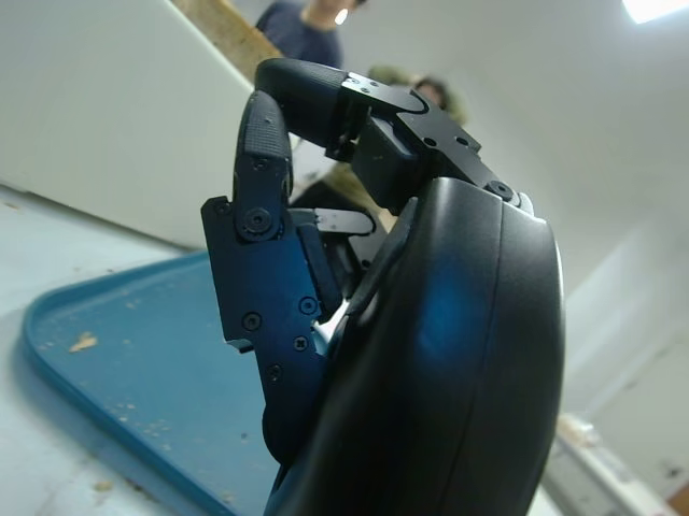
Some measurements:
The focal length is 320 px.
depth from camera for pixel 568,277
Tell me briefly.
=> Somewhere near 3.42 metres.
